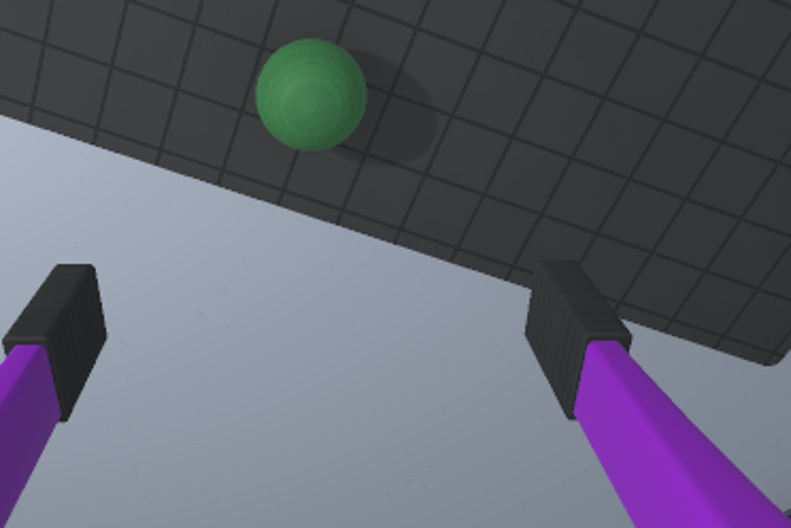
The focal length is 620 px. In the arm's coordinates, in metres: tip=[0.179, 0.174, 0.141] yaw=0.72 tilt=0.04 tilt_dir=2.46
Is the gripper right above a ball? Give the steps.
Ball: at (311, 94)
Where the gripper would land: (314, 89)
Offset right in the picture: about -0.002 m
Offset up in the picture: about -0.002 m
Picture right, in the arm's axes = (cos(yaw), sin(yaw)) = (cos(0.72), sin(0.72)) = (0.752, 0.659)
Picture up, in the arm's axes = (-sin(yaw), cos(yaw)) = (-0.659, 0.752)
Move = offset right * picture right + offset up * picture up = -0.002 * (0.752, 0.659) + (-0.002) * (-0.659, 0.752) = (0.000, -0.003) m
Goal = tip + move = (0.179, 0.174) + (0.000, -0.003) = (0.179, 0.171) m
Distance to move = sqrt(0.000^2 + (-0.003)^2) = 0.003 m
Lined up (within 0.02 m)? 0.003 < 0.02, so yes
